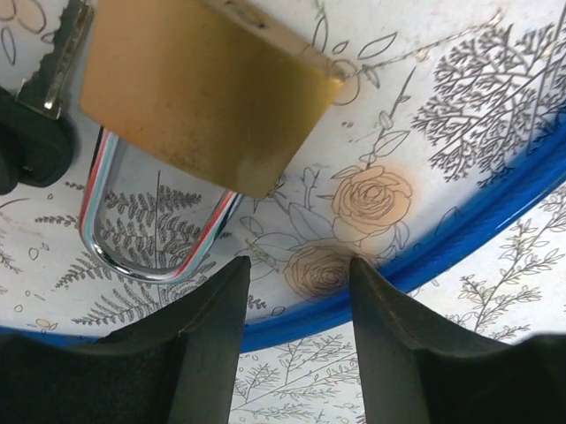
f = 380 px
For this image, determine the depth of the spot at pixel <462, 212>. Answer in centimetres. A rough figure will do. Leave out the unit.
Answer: 13
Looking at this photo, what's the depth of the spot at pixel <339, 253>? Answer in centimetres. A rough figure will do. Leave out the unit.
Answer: 15
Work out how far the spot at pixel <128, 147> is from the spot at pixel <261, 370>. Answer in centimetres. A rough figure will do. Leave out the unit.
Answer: 15
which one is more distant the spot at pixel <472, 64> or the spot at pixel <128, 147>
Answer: spot at pixel <128, 147>
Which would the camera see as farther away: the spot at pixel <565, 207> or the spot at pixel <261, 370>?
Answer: spot at pixel <261, 370>
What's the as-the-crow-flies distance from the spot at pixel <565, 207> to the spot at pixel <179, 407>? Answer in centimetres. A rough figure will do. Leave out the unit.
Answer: 13
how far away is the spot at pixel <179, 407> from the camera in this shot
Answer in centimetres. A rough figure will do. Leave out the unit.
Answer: 7
